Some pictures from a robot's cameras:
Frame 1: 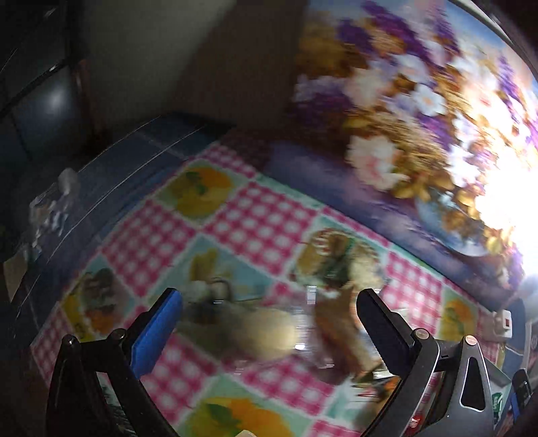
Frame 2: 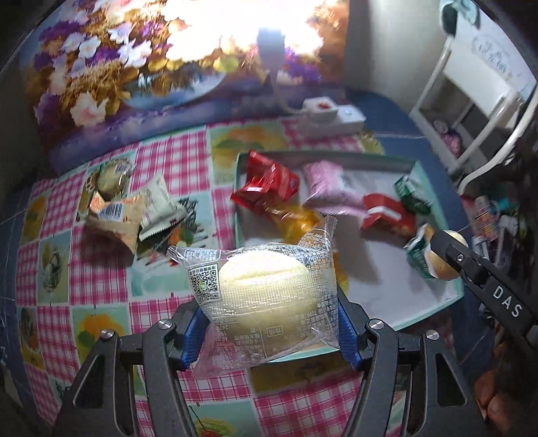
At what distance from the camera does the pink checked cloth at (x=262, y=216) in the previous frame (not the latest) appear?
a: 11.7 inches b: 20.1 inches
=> a
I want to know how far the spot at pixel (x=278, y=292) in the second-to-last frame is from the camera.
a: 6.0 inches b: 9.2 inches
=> b
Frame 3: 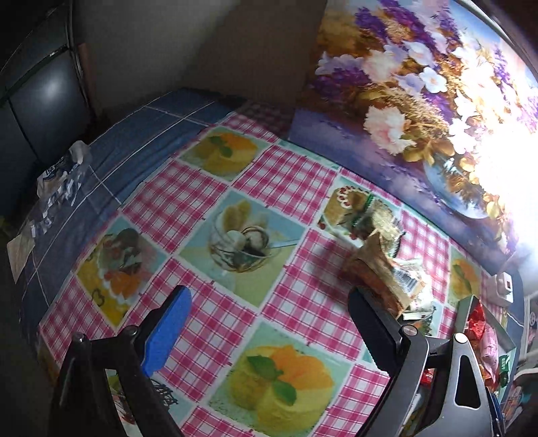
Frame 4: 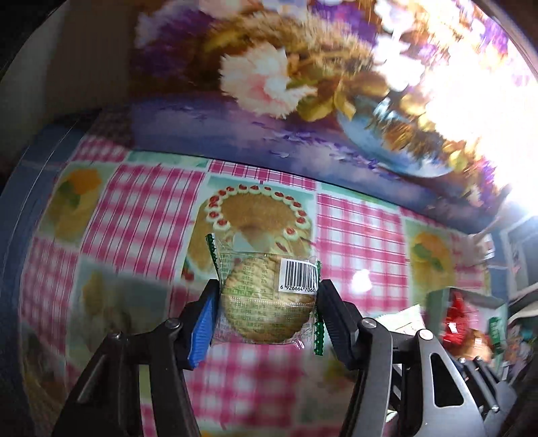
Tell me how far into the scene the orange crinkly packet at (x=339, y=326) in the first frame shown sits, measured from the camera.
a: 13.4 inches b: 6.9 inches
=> b
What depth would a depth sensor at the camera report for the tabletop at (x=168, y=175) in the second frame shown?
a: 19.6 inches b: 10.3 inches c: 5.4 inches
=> b
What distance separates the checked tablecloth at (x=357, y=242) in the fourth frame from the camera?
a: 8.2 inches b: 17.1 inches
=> a
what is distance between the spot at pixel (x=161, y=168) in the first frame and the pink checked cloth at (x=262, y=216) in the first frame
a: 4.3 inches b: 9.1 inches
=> b
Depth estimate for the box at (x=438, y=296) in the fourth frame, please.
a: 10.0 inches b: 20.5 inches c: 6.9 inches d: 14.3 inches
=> c
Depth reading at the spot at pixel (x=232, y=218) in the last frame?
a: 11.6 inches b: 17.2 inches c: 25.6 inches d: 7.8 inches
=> d
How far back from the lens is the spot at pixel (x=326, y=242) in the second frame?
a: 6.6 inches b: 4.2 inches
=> b
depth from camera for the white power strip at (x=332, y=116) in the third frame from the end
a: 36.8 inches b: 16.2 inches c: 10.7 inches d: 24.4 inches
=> c
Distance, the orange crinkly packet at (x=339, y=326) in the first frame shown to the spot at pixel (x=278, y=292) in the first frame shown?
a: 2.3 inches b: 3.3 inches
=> b
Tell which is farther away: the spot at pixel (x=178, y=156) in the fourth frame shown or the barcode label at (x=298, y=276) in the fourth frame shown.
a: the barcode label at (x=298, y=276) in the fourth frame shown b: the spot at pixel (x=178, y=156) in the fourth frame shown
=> b
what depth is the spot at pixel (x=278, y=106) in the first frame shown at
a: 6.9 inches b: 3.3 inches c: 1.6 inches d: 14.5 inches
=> d
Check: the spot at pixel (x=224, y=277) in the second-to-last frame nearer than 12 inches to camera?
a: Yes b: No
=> a
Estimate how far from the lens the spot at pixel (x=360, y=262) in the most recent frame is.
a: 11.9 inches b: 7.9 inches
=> b
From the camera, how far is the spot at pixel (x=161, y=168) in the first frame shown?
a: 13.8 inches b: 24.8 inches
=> a
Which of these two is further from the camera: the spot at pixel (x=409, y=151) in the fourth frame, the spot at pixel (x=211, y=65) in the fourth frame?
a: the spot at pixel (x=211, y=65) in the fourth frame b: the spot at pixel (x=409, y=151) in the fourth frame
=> b
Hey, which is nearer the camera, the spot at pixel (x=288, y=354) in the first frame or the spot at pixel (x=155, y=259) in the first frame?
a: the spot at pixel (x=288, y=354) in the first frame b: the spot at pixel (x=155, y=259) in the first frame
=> a
